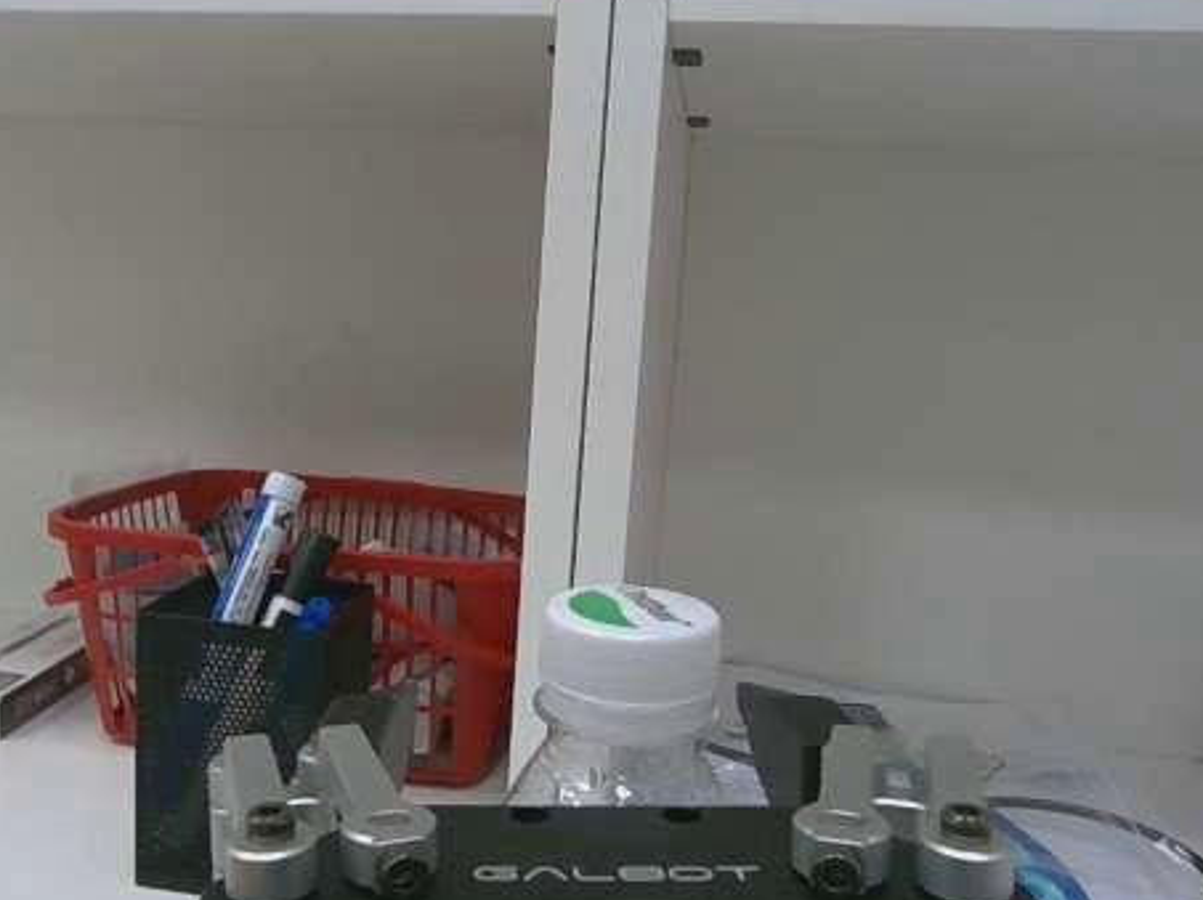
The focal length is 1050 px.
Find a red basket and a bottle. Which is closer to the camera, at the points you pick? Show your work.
Red basket: at (444, 641), depth ≈ 45.7 cm
Bottle: at (628, 694), depth ≈ 17.5 cm
Comparison: 17.5 < 45.7
Closer: bottle
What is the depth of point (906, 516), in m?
0.595
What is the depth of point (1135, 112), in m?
0.440
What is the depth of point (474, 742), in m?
0.486
